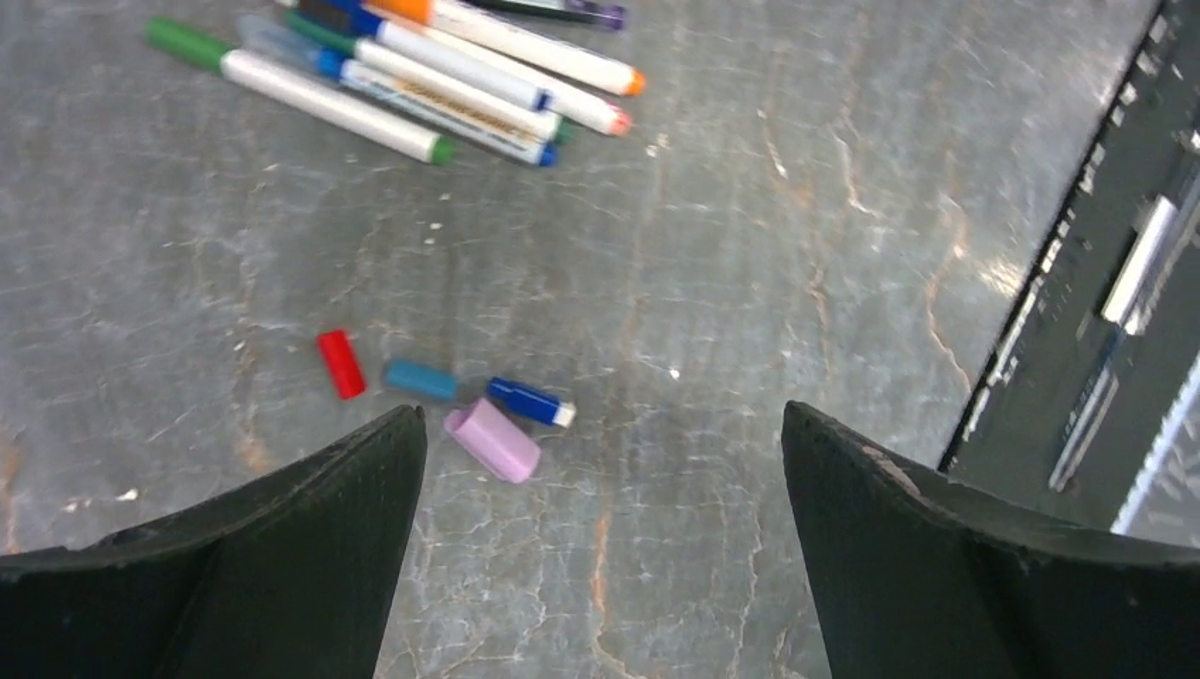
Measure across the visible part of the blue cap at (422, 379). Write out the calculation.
Actual size ≈ 3.2 cm
Endpoints: (386, 371), (458, 387)
Size in the image = sqrt((458 - 386)^2 + (387 - 371)^2) = 74 px
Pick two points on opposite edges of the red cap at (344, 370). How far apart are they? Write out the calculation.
Actual size ≈ 3.1 cm
Endpoints: (329, 332), (355, 397)
Size in the image = sqrt((355 - 329)^2 + (397 - 332)^2) = 70 px
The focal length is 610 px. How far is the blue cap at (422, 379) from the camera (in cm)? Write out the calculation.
Distance = focal length * actual size / size in the image = 610 * 3.2 / 74 = 26.4 cm
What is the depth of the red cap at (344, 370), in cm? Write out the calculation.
Distance = focal length * actual size / size in the image = 610 * 3.1 / 70 = 27.0 cm
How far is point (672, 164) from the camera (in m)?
0.285
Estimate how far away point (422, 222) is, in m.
0.273
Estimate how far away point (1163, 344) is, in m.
0.338
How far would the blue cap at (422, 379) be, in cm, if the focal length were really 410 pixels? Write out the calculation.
Distance = focal length * actual size / size in the image = 410 * 3.2 / 74 = 17.7 cm
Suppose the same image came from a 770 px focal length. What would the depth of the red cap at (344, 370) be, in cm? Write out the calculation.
Distance = focal length * actual size / size in the image = 770 * 3.1 / 70 = 34.1 cm
